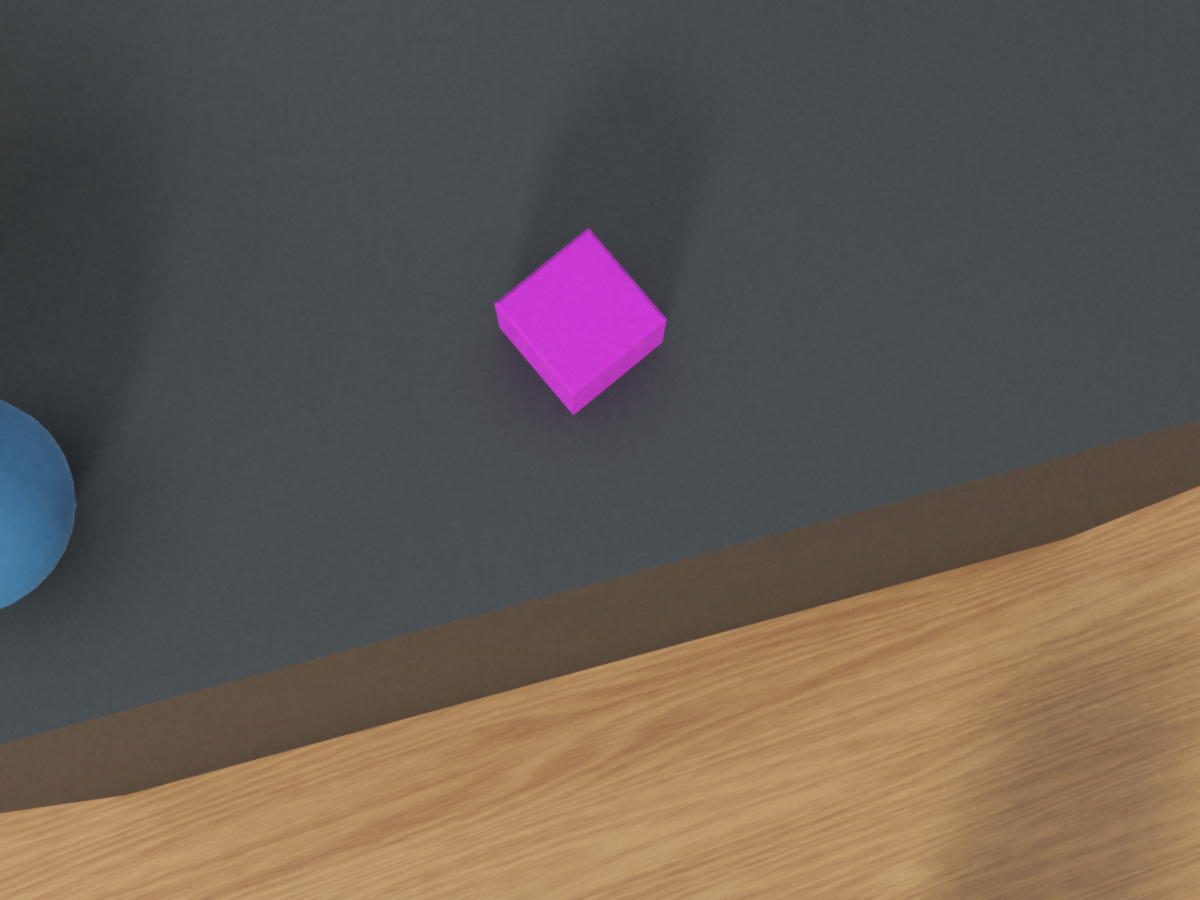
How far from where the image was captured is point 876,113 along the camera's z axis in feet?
1.217

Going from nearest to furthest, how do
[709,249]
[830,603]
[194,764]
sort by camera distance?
[709,249], [194,764], [830,603]

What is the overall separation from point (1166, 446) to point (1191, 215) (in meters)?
0.065

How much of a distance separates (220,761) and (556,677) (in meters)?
0.167

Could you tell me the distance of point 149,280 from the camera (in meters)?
0.365

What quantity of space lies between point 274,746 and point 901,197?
459 mm

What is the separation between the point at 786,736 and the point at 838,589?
0.151 metres

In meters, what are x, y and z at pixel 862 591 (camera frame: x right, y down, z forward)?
(0.114, 0.061, 0.828)

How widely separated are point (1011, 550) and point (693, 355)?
1.618ft

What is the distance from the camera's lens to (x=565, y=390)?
34.4 cm

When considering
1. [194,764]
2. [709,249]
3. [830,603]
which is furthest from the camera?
[830,603]

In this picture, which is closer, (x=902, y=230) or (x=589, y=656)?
(x=902, y=230)

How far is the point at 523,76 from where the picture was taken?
37.2cm

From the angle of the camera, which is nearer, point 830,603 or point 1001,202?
point 1001,202

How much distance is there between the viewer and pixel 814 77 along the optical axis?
1.220ft

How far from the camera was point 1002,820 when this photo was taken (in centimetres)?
85.4

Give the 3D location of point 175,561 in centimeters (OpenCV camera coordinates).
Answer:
(-8.0, 2.1, 35.7)

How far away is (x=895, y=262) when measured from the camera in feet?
1.203

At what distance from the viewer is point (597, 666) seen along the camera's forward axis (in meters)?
0.861

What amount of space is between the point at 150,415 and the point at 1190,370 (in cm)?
19.8

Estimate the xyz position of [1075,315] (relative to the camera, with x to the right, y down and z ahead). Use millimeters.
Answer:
(91, -26, 365)

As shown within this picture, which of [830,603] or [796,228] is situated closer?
[796,228]

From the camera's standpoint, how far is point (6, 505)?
1.062 feet
